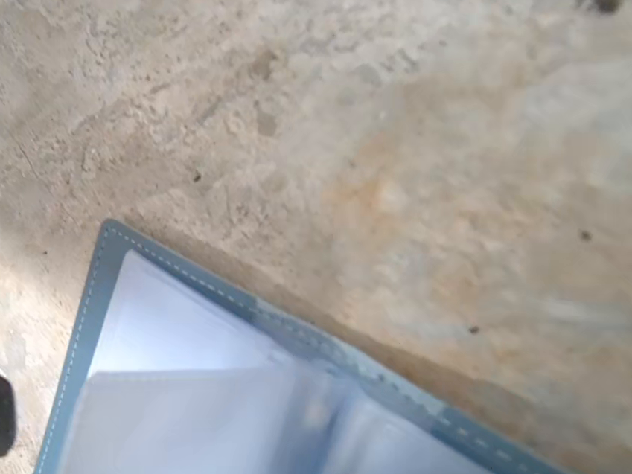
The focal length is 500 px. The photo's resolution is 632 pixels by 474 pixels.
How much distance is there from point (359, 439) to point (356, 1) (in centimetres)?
8.6

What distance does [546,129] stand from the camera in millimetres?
107

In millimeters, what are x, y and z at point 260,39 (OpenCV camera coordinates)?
(-15, -43, 131)

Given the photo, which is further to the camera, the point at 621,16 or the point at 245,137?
the point at 245,137

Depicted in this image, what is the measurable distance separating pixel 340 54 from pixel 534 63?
0.035 m

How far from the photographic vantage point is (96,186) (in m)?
0.151

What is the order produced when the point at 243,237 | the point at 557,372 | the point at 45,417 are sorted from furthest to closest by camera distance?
the point at 45,417
the point at 243,237
the point at 557,372

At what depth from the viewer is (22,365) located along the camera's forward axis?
15.9cm

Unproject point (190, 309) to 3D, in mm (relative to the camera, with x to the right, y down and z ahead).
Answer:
(-30, 16, 119)

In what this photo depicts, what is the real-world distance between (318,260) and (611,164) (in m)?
0.049

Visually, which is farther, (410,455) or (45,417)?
(45,417)

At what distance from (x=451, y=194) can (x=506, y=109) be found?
0.015m

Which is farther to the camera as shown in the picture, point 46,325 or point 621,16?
point 46,325

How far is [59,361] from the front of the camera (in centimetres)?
15.2

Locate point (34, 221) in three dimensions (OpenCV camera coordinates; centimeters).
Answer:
(-9.9, -0.7, 16.3)

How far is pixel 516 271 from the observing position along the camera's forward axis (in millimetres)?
106

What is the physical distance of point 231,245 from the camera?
0.423 ft

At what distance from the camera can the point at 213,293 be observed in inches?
4.73

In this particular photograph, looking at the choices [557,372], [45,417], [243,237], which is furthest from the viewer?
[45,417]

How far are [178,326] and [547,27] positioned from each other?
8.8cm

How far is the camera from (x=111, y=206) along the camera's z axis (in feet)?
0.484

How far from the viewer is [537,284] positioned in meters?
0.104

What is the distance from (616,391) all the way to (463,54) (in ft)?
0.199
